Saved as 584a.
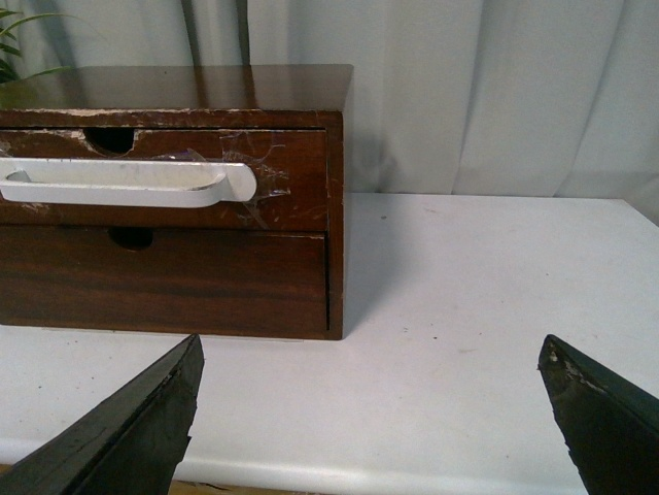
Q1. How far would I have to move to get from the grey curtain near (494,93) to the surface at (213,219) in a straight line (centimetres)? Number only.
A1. 44.1

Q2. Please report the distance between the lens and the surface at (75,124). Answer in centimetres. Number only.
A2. 29.7

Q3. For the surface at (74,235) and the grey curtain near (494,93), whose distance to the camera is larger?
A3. grey curtain near (494,93)

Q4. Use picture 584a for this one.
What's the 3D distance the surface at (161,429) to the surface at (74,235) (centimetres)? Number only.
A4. 32.2

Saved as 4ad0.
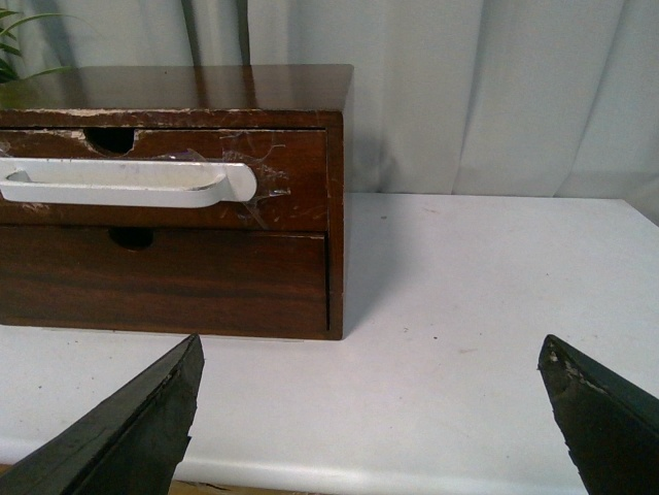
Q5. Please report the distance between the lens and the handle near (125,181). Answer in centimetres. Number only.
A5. 30.7

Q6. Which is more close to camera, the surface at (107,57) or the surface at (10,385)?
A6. surface at (10,385)

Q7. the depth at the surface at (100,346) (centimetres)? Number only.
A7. 38.5

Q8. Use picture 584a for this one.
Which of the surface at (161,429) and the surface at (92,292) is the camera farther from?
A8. surface at (92,292)

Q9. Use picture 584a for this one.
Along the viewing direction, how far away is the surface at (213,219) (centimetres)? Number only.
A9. 32.3

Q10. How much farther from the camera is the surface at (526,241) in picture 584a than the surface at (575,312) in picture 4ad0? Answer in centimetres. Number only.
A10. 12.1

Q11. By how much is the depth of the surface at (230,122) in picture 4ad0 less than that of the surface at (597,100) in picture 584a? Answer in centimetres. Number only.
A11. 27.0

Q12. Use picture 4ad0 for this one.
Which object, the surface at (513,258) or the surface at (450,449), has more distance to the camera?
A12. surface at (513,258)

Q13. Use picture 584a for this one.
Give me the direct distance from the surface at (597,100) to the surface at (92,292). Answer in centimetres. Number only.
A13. 65.8

